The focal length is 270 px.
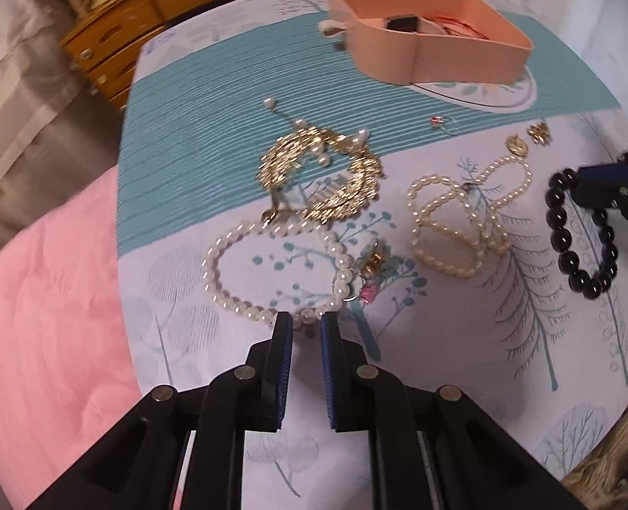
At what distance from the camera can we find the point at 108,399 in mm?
259

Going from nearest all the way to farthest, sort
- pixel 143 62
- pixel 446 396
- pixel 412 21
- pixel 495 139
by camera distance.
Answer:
1. pixel 446 396
2. pixel 495 139
3. pixel 412 21
4. pixel 143 62

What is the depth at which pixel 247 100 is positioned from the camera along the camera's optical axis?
185 mm

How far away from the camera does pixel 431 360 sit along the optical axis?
0.123 meters

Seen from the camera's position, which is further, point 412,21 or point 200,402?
point 412,21

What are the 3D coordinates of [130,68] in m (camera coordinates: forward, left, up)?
(0.602, 0.627, 0.629)

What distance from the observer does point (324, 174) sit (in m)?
0.159

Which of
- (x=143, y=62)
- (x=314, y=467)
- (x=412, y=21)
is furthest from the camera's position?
(x=143, y=62)

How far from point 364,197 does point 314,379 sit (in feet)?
0.334

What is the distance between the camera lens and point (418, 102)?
0.167 metres

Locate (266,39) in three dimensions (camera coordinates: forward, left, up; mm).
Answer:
(215, 48, 224)

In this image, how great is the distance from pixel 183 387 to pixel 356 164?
167mm

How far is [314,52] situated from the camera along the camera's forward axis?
0.197 m

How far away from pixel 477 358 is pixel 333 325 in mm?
85

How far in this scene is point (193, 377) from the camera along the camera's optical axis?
0.134 metres

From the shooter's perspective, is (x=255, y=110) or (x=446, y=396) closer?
(x=446, y=396)

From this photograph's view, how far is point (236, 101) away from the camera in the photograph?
0.187 meters

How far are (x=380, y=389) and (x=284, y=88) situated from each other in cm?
20.8

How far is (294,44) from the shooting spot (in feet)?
0.673

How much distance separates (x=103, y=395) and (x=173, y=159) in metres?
0.343

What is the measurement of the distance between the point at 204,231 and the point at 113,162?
108.9cm

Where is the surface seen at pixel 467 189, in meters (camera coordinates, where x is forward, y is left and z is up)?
(0.145, -0.095, 0.039)

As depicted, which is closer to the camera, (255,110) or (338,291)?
(338,291)
